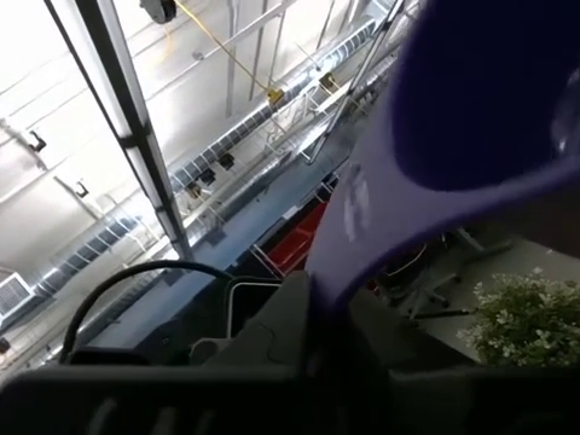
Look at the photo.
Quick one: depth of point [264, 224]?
195.9 inches
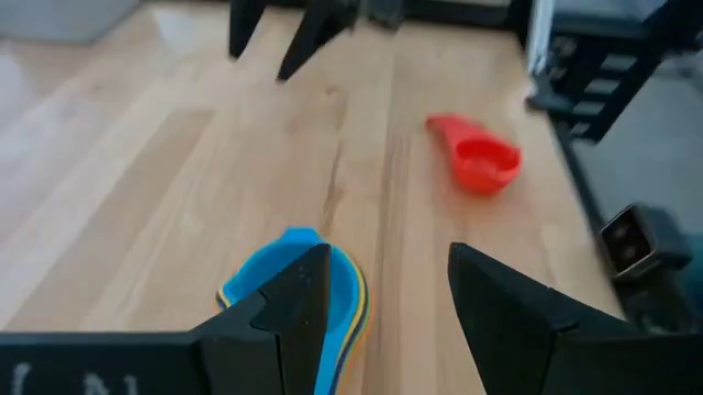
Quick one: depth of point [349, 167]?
13.4 inches
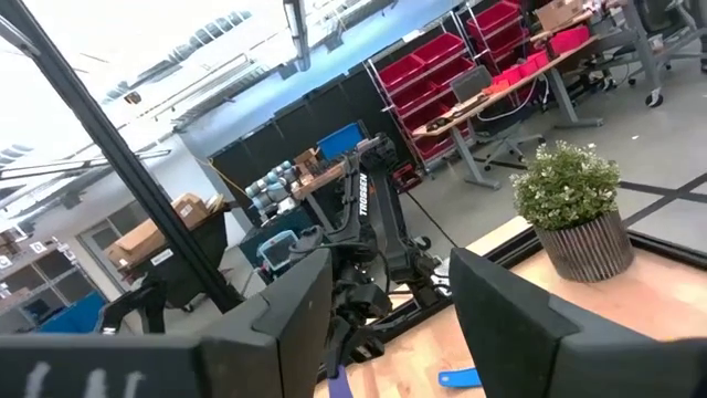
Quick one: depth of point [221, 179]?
184.7 inches
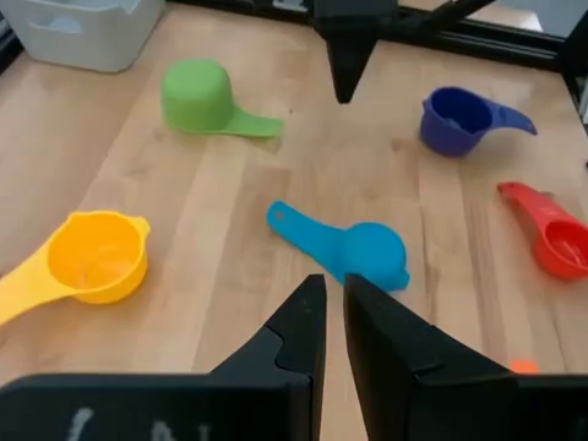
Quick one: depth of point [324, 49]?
21.7 inches
